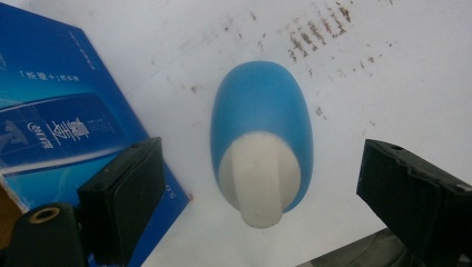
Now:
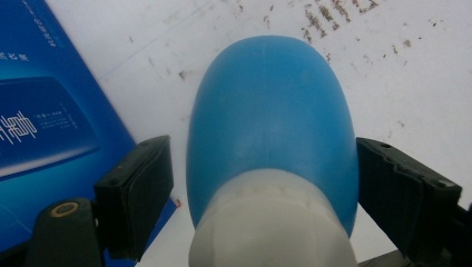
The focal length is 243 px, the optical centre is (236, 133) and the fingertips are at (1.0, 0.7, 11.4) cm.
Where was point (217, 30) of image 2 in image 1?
[222, 53]
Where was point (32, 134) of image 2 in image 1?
[86, 134]
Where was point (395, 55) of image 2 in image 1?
[363, 68]
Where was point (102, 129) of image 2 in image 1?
[131, 133]
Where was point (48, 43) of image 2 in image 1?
[90, 67]
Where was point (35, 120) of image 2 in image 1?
[87, 125]
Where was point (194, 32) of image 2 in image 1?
[203, 55]
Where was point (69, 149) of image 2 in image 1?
[110, 147]
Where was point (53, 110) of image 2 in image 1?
[97, 118]
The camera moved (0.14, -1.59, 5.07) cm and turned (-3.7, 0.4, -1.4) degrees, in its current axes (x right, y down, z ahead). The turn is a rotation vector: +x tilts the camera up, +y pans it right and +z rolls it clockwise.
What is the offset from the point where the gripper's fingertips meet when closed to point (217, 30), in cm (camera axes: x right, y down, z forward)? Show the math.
Same point in image 1: (222, 53)
Lens distortion: small
With the camera's turn undone = (222, 53) rotated by (3.7, -0.4, 1.4) degrees = (222, 35)
Shift in x = 222 − 217 = 5 px, too small to triangulate
Estimated depth ≈ 21.5 cm
Right of the camera = (x − centre x) × depth ÷ focal length = (217 − 236) × 21.5 ÷ 243 = -1.7 cm
Down from the camera = (y − centre y) × depth ÷ focal length = (30 − 133) × 21.5 ÷ 243 = -9.1 cm
From the fingertips = (right, down, depth) − fingertips = (-1.7, -9.1, 21.5) − (1.0, 0.7, 11.4) = (-2.7, -9.8, 10.1) cm
Between the fingers? no
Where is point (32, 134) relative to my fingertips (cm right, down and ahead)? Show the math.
Same point in image 1: (86, 134)
Lens distortion: small
With the camera's turn undone = (86, 134) rotated by (3.7, -0.4, 1.4) degrees = (84, 115)
Shift in x = 84 − 32 = 52 px
Pixels from centre = 84 − 236 = -152 px
Depth = (focal length × move right − pixels from centre × move ahead) ÷ shift = (243 × 0.14 − (-152) × 5.07) ÷ 52 = (34.02 − (-770.64)) ÷ 52 = 804.66 ÷ 52 = 15.5 cm
Right of the camera ≈ -13.2 cm
Down from the camera ≈ 0.0 cm
From the fingertips = (right, down, depth) − fingertips = (-13.2, 0.0, 15.5) − (1.0, 0.7, 11.4) = (-14.2, -0.7, 4.1) cm
Between the fingers? no
